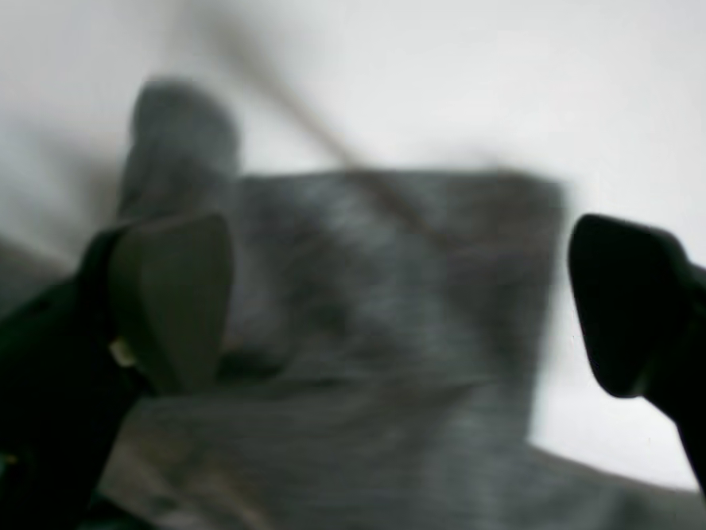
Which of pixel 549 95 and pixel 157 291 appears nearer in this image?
pixel 157 291

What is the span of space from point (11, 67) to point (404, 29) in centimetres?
18.3

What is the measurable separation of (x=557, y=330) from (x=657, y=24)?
0.11m

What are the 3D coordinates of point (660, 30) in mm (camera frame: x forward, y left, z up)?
(139, -105, 81)

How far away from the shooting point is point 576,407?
0.15m

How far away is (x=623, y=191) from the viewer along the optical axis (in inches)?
5.69

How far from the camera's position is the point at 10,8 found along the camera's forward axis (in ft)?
0.70

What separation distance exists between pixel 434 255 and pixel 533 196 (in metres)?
0.04

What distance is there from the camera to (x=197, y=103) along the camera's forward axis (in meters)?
0.19

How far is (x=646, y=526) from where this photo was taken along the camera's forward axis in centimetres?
14.1

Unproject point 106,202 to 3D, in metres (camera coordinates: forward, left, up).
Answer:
(0.205, 0.109, 0.028)

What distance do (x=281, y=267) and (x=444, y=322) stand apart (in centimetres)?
6.8

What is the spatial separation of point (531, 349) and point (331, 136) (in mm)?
111

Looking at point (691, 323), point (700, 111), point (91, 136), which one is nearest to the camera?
point (691, 323)

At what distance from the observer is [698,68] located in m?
0.14

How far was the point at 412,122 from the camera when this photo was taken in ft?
0.54

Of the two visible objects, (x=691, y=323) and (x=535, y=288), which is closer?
(x=691, y=323)

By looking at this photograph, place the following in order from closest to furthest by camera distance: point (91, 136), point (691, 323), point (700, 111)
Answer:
point (691, 323), point (700, 111), point (91, 136)

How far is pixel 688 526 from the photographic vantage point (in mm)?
136

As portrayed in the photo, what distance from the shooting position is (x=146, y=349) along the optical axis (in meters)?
0.07

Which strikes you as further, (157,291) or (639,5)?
(639,5)

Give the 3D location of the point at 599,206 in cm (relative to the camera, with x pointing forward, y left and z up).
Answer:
(14.7, -8.8, 2.1)
